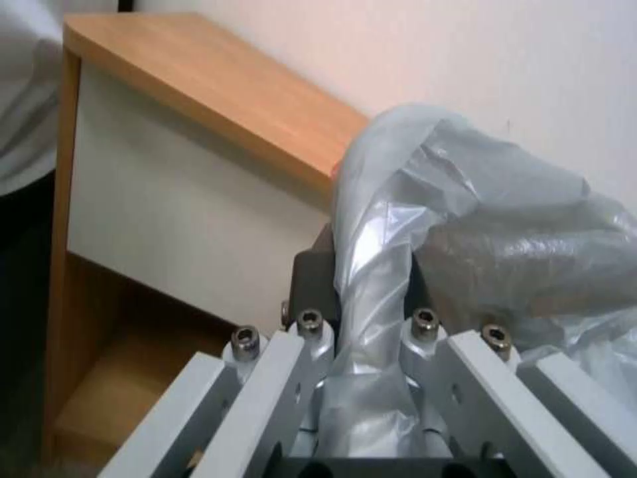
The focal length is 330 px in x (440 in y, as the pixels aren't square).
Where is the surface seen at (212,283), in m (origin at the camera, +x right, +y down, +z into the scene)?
(-0.107, 0.033, 0.328)

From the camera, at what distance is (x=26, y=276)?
0.459 meters

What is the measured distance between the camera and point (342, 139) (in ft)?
1.269

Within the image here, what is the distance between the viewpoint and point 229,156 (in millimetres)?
279

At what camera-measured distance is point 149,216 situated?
0.302m

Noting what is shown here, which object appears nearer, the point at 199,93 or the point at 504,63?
the point at 199,93

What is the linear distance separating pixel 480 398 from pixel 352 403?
0.035 m

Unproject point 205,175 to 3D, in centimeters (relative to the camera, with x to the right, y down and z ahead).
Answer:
(-10.0, -4.2, 28.7)

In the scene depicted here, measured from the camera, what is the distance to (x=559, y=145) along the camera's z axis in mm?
616

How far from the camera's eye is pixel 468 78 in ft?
1.886

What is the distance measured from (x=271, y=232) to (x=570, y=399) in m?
0.257

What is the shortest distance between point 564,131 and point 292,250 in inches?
23.14

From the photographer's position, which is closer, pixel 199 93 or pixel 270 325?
pixel 199 93

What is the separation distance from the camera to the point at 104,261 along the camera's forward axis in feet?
1.052

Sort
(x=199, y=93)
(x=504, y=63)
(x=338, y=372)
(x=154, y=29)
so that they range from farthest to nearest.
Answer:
(x=504, y=63) > (x=154, y=29) > (x=199, y=93) > (x=338, y=372)

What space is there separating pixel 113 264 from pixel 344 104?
0.409 metres

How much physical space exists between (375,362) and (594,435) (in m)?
0.051

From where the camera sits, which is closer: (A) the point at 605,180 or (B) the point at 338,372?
(B) the point at 338,372

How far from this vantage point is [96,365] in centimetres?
47.9

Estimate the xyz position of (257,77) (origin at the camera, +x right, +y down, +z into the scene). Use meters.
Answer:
(-0.076, -0.149, 0.400)

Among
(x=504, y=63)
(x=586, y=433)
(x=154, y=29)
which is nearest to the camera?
(x=586, y=433)

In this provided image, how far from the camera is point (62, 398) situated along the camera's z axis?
0.411 metres

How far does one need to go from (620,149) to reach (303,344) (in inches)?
31.41
